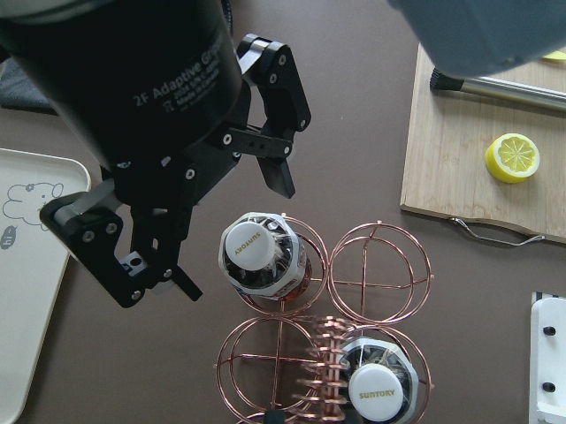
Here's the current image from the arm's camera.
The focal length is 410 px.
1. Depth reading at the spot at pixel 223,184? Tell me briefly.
Looks like 20.0 inches.
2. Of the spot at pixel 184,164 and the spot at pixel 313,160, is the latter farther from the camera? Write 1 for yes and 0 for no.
1
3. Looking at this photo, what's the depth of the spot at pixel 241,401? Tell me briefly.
17.2 inches.
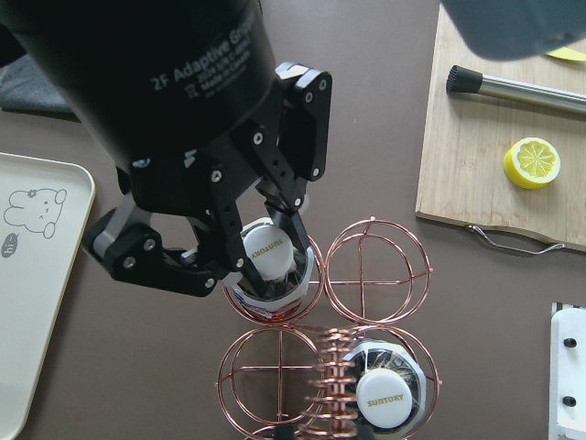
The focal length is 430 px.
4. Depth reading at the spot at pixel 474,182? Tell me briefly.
Looks like 20.0 inches.
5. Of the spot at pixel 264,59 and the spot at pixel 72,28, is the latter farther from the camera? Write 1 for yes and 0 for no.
0
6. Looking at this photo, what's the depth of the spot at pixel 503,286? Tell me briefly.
19.2 inches.
